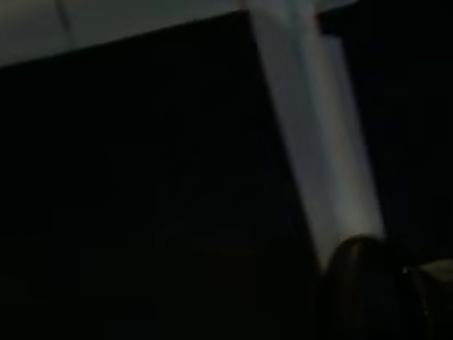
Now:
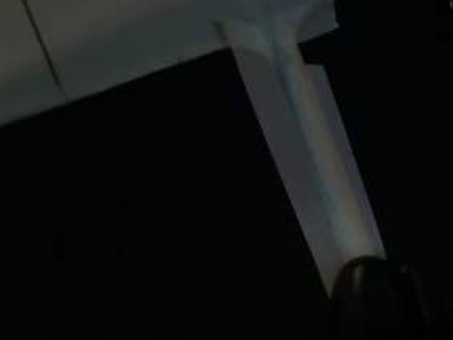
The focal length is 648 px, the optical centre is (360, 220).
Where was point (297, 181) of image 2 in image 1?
[303, 153]
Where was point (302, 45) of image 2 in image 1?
[321, 16]
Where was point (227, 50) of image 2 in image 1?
[244, 13]
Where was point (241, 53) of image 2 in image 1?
[258, 17]
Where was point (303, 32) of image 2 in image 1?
[324, 3]
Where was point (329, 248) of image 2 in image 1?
[328, 224]
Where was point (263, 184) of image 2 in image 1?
[268, 153]
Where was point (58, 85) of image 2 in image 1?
[67, 31]
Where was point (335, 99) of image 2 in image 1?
[349, 74]
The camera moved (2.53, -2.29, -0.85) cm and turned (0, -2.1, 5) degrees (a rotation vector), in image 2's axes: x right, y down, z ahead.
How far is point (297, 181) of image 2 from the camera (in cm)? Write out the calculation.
In image 1: (303, 153)
Lens distortion: small
Corrected for the turn = (303, 153) rotated by (0, 2.1, -5) degrees = (321, 157)
Shift in x = 321 − 297 = 24 px
Pixels from centre = 321 − 360 = -39 px
Depth = (focal length × move right − pixels from centre × move ahead) ÷ shift = (648 × 2.53 − (-39) × (-0.85)) ÷ 24 = (1639.44 − 33.15) ÷ 24 = 1606.29 ÷ 24 = 66.9 cm
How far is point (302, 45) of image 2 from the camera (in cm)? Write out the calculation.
In image 1: (321, 16)
Lens distortion: small
Corrected for the turn = (321, 16) rotated by (0, 2.1, -5) degrees = (327, 20)
Shift in x = 327 − 302 = 25 px
Pixels from centre = 327 − 360 = -33 px
Depth = (focal length × move right − pixels from centre × move ahead) ÷ shift = (648 × 2.53 − (-33) × (-0.85)) ÷ 25 = (1639.44 − 28.05) ÷ 25 = 1611.39 ÷ 25 = 64.5 cm
